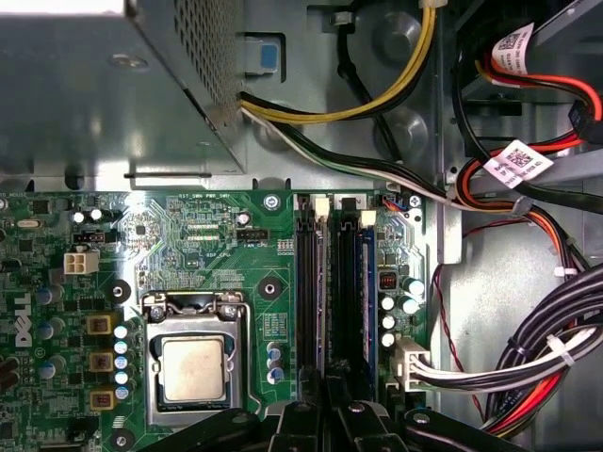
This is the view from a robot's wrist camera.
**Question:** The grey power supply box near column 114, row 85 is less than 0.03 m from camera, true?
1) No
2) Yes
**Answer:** 1

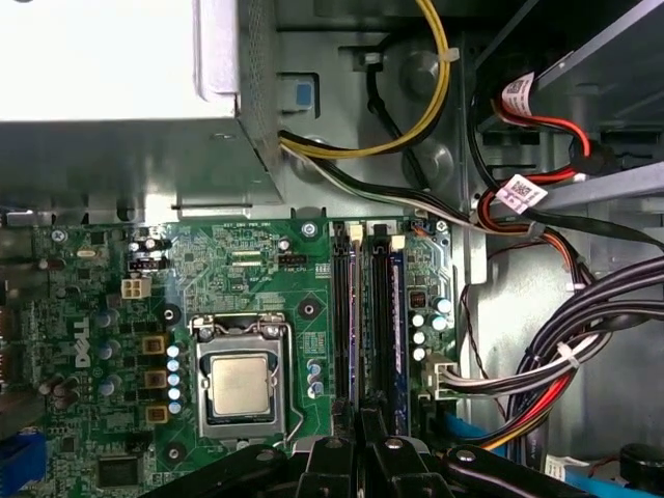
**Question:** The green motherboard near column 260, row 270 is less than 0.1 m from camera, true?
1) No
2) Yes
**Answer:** 1

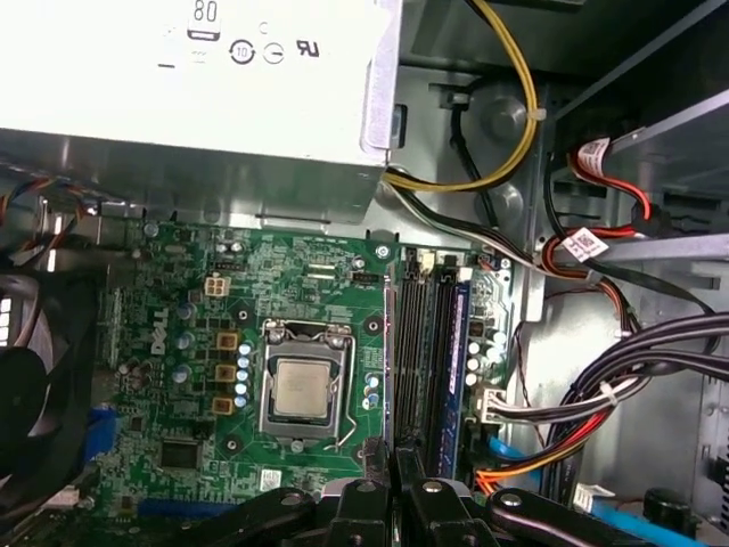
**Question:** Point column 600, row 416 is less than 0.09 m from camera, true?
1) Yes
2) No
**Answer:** 2

